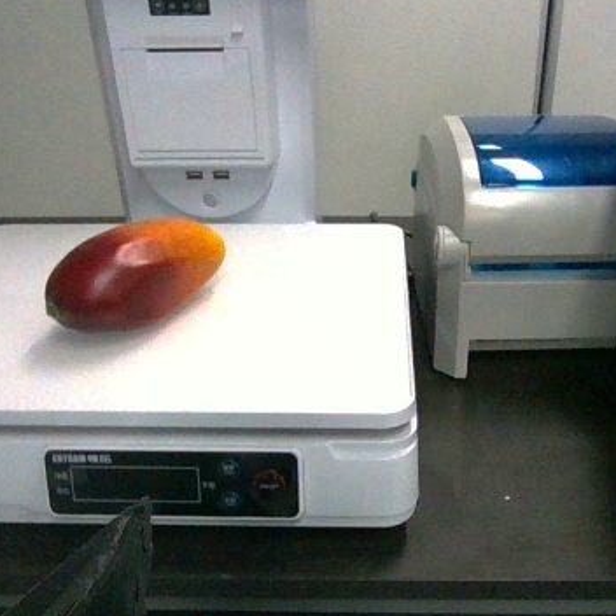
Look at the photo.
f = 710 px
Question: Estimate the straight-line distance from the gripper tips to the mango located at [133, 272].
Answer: 33.5cm

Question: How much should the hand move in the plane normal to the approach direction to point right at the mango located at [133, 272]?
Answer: 14.5cm to the left / 8.3cm down

